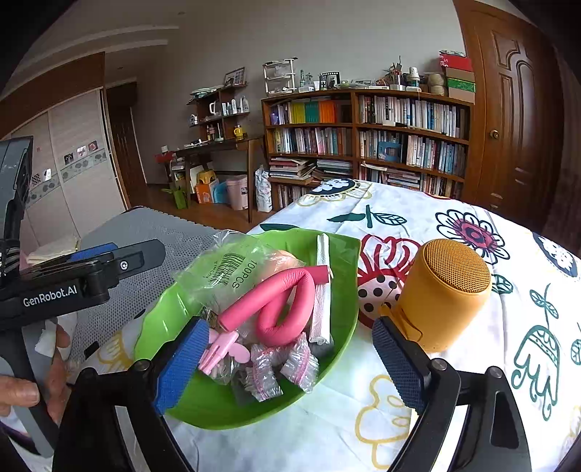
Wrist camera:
Looking at this photo, what's the depth of the spot at 139,353 in m? No need to be exact.
0.14
how far apart the spot at 295,122 and the spot at 325,391
[m] No need to be exact.
1.89
camera to the spot at 295,122 distance pls
[m] No need to be exact.
1.61
